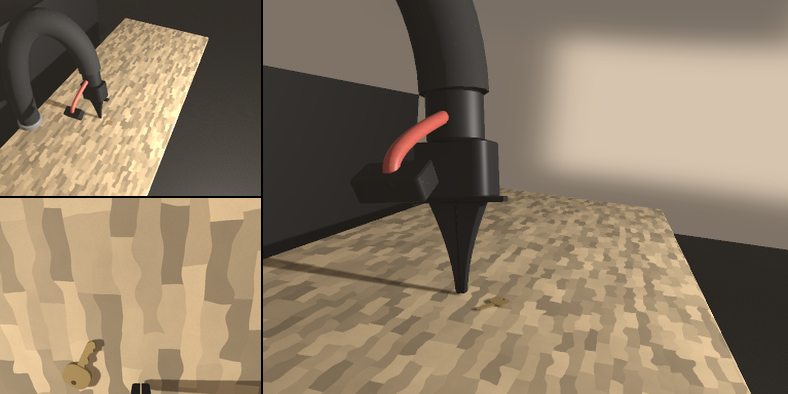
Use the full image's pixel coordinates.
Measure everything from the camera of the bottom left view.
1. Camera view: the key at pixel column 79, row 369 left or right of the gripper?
The lateral correction needed for the key at pixel column 79, row 369 is to the left.
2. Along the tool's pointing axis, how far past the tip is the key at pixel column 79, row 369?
Only counting the approach direction, the key at pixel column 79, row 369 is forward of the fingertip plane by 7mm.
